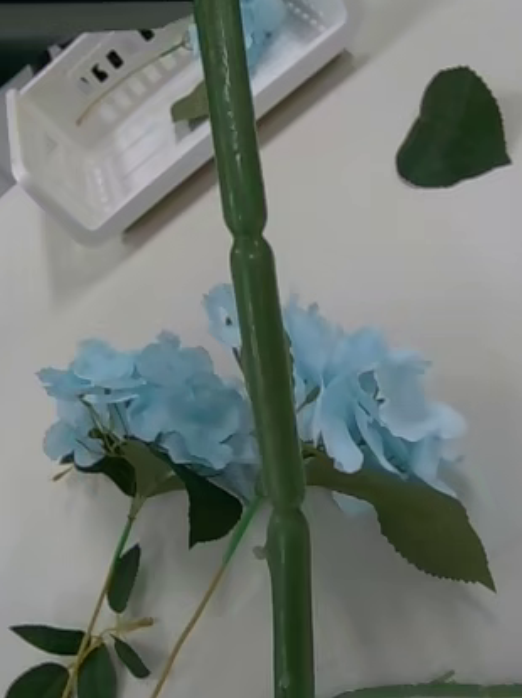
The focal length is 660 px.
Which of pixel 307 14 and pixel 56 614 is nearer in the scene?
pixel 56 614

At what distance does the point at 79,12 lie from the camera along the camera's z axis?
4.81 inches

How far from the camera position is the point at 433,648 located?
316 millimetres

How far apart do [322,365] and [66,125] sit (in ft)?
2.246

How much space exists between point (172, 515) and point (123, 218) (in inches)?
13.83

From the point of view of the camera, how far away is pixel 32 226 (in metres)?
0.894

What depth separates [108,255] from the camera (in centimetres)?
73.2

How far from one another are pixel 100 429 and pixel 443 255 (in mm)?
266

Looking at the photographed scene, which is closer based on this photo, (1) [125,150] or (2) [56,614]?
(2) [56,614]

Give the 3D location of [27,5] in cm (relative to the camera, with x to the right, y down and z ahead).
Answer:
(-3.8, -5.6, 11.4)

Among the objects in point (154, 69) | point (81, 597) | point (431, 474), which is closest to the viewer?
point (431, 474)

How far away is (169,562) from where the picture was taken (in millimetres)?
442

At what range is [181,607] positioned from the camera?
41.6 centimetres

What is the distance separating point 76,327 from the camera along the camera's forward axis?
0.684m

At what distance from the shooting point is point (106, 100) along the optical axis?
0.865 meters

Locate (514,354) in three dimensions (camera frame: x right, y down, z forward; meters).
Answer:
(0.149, 0.004, 0.385)

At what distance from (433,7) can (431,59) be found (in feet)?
0.273

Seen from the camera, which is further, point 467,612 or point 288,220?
point 288,220

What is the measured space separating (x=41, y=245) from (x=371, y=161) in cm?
46.2

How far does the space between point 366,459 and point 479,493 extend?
0.305ft

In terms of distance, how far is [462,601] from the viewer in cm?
32.1

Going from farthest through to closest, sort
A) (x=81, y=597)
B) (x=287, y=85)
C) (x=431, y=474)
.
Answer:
(x=287, y=85), (x=81, y=597), (x=431, y=474)

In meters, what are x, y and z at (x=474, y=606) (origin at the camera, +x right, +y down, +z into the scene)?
(0.106, 0.128, 0.317)
